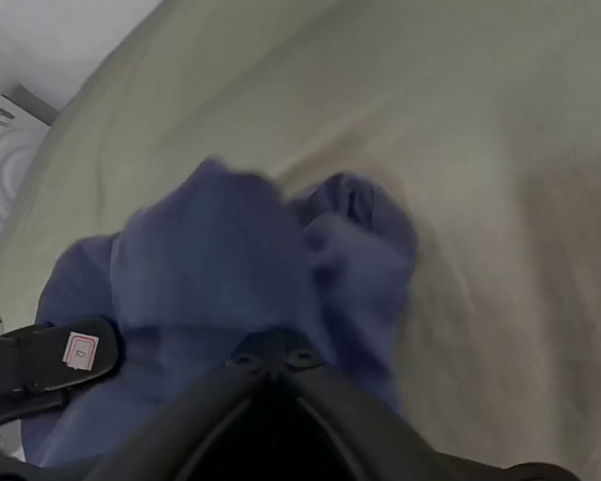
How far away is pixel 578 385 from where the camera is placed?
0.290ft

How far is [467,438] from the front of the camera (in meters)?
0.104

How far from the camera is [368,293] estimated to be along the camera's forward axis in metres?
0.130

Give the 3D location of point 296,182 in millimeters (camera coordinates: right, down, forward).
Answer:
(-2, -29, 193)

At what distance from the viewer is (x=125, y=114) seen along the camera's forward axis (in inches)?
19.04

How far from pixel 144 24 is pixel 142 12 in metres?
0.297

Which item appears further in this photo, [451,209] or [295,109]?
[295,109]

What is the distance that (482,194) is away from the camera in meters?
0.128

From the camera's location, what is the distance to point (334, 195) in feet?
0.521

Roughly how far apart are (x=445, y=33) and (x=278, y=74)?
0.122 meters

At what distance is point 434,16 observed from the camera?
0.555 ft

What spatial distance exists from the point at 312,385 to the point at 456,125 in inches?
4.51

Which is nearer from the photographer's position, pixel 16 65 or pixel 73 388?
pixel 73 388

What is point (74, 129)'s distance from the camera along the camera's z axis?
2.579ft

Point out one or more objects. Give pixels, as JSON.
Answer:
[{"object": "blue cloth", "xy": [226, 256]}]

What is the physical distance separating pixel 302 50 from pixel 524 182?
0.178m

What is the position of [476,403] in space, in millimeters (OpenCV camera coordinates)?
(54, 52, 107)

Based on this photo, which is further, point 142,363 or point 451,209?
point 142,363
